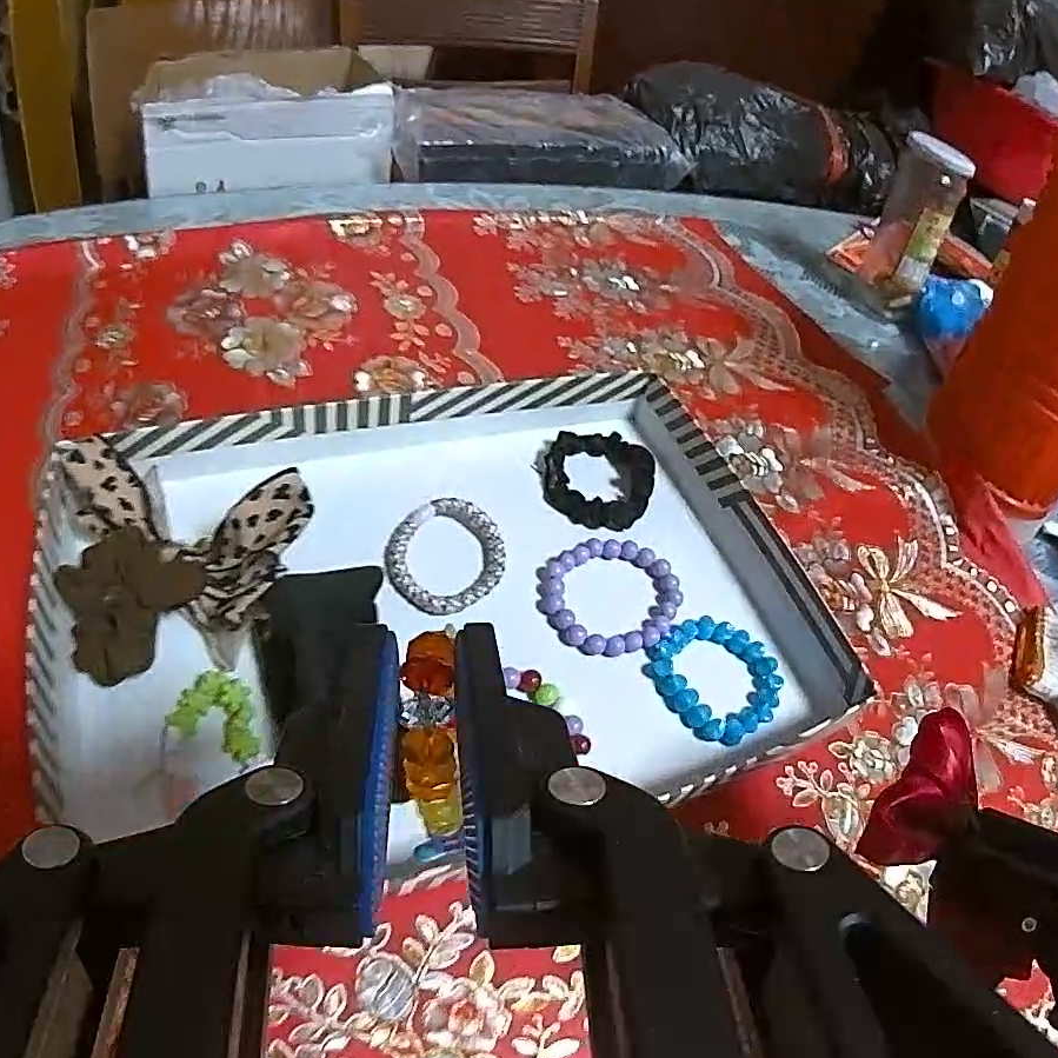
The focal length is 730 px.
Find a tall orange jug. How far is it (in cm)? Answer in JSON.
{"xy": [1032, 341], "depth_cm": 32.6}
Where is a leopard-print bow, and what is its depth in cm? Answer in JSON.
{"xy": [137, 574], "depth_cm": 27.3}
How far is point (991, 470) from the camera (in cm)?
36.9
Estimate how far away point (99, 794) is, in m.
0.23
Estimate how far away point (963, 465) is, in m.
0.39
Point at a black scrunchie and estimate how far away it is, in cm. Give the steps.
Location: (634, 463)
Opposite edges: (540, 475), (653, 485)
Apparent size = √((653 − 540)² + (485 − 475)²) = 113 px
Physical size ≈ 6.1 cm
Distance from the camera = focal length × physical size ÷ apparent size = 730 × 6.1 ÷ 113 = 39.4 cm
